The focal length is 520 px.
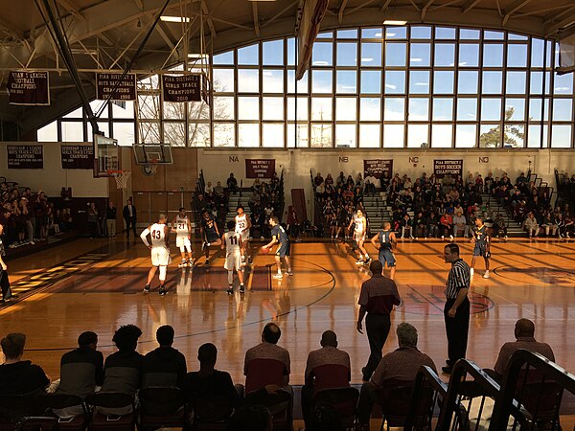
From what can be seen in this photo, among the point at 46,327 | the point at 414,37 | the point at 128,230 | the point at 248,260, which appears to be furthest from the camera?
the point at 414,37

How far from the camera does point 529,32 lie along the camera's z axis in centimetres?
2795

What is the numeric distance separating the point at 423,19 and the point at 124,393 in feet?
89.2

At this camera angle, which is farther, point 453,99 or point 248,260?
point 453,99

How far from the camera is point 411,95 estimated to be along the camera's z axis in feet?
91.9

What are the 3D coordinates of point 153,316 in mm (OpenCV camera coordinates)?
(-2560, 1936, 10000)

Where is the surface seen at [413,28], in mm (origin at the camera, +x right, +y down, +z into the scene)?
(6709, -9974, 27797)

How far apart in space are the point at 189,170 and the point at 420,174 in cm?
1234

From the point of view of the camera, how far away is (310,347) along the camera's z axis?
318 inches

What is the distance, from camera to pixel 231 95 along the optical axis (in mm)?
27484

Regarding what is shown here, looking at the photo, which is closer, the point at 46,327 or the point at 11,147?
the point at 46,327

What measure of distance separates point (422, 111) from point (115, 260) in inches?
724

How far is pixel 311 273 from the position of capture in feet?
48.0

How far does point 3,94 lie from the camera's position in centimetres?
2331

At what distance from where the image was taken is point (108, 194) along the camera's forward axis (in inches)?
976

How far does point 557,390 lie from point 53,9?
17186 millimetres

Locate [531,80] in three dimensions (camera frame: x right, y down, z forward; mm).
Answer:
(13159, -7264, 28172)

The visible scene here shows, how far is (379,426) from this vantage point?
5.38 metres

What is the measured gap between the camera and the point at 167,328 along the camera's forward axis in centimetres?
506

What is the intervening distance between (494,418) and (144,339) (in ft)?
23.7

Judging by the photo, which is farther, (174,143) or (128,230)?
(174,143)

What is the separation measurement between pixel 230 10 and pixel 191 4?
4858 millimetres

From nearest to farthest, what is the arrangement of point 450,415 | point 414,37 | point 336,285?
point 450,415 → point 336,285 → point 414,37
